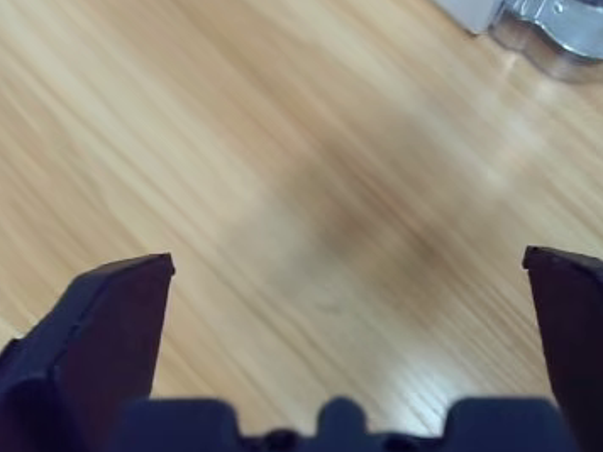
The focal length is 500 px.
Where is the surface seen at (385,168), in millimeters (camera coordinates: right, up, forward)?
(43, 29, 258)

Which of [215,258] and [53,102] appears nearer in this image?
[215,258]

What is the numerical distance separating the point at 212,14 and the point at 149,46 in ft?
0.123

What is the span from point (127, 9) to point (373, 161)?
15.7cm

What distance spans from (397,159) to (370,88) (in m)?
0.040

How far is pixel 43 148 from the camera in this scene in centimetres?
28.4

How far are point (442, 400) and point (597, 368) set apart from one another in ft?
0.521

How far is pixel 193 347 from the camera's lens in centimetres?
25.3

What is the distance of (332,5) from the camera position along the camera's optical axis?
0.278 meters

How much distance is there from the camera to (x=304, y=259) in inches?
10.02

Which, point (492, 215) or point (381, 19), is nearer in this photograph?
point (492, 215)

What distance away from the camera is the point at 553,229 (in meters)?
0.242

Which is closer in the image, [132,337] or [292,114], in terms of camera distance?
[132,337]

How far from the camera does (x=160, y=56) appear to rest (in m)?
0.285

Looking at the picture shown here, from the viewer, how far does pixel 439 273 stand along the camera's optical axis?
245mm

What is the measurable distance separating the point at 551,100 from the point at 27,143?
274 mm

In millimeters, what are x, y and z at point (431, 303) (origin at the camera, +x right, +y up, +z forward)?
(64, -38, 243)

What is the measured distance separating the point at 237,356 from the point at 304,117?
0.127 m

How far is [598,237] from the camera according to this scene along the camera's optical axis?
238 millimetres

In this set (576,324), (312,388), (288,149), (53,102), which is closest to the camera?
(576,324)

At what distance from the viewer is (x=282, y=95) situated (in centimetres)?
27.2

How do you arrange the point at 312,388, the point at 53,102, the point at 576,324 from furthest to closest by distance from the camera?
the point at 53,102 → the point at 312,388 → the point at 576,324

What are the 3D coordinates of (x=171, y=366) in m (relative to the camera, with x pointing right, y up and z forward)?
(-0.065, -0.071, 0.253)
